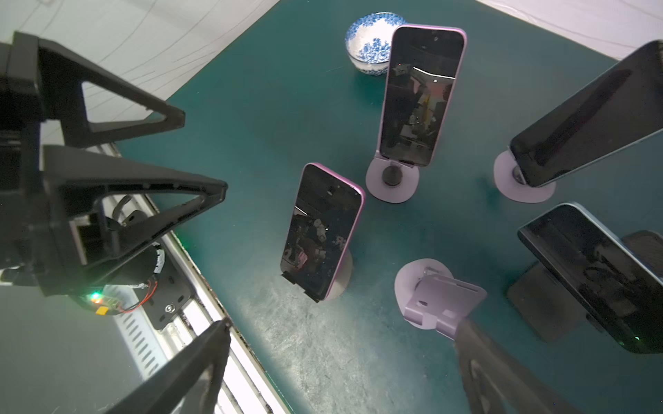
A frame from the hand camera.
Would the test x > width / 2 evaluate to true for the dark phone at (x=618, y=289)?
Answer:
yes
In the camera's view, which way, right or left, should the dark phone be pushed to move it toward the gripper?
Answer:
left
